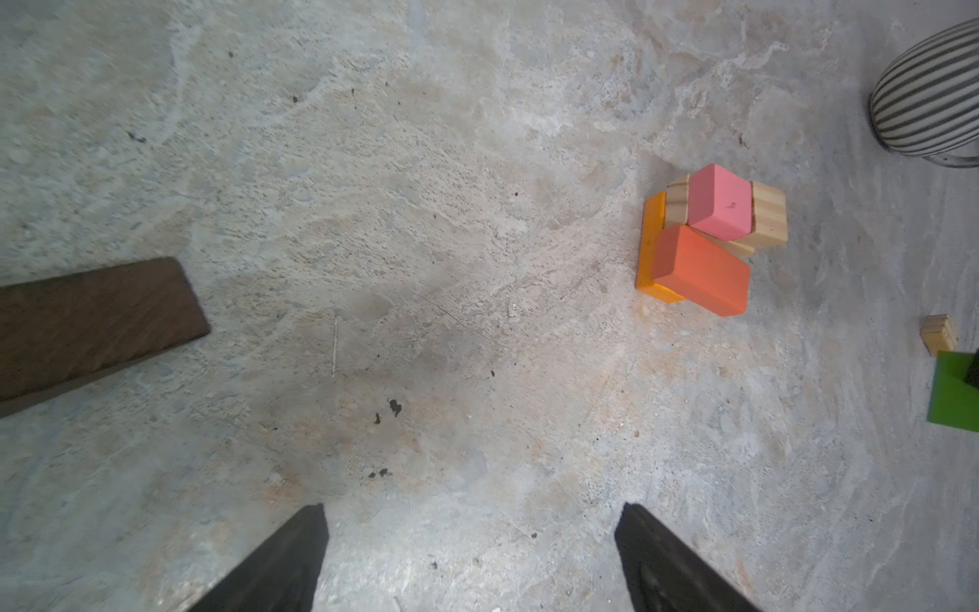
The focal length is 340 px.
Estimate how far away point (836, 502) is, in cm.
27.1
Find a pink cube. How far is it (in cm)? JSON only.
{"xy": [719, 196], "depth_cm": 18.3}
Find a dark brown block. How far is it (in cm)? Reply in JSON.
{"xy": [83, 324], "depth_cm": 10.8}
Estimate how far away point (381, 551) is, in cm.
14.4
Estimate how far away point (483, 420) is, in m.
0.167
